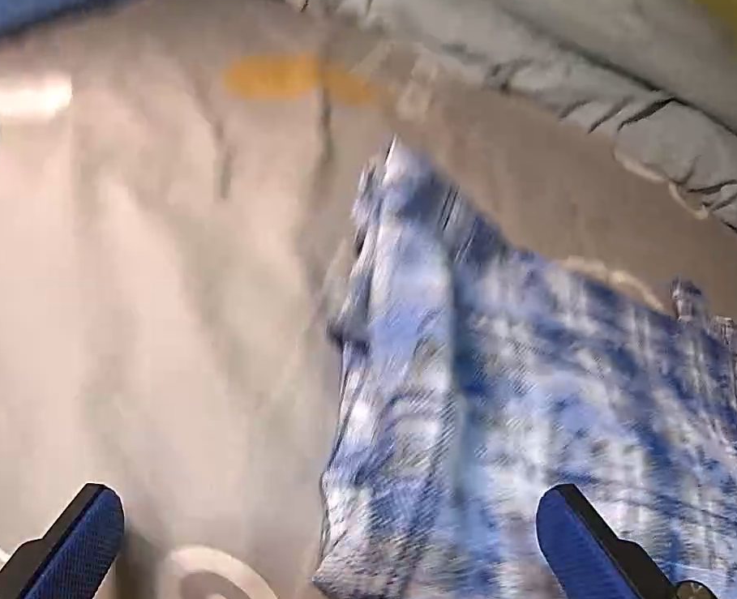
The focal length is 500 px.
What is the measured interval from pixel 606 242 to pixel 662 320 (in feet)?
0.477

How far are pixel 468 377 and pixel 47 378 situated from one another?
0.138 meters

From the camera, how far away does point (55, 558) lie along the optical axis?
6.9 cm

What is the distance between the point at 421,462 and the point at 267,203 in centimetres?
15.8

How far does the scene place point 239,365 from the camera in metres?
0.163

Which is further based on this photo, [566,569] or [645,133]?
[645,133]

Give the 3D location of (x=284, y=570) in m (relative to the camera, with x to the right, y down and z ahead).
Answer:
(-0.022, 0.072, 0.118)

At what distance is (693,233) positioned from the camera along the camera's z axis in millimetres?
463

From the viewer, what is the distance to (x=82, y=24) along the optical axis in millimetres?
369

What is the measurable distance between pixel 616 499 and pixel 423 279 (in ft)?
0.324

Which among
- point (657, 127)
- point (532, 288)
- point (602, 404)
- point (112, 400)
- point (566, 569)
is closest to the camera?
point (566, 569)

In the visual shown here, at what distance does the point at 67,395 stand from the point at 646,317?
270 mm

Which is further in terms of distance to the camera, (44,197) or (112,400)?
(44,197)

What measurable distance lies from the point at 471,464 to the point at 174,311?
0.371 feet

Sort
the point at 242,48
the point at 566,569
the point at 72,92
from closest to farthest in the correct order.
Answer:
the point at 566,569 → the point at 72,92 → the point at 242,48

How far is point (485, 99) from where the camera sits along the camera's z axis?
491 mm

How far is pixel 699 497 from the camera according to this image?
15.3 centimetres

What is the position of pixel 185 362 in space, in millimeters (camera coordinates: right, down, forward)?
(-61, 20, 157)

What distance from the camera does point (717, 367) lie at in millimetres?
232

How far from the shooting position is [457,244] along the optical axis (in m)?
0.212

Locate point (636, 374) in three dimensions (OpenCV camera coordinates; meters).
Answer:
(0.124, 0.032, 0.205)

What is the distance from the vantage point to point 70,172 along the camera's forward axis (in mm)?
204

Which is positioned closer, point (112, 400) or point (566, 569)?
point (566, 569)
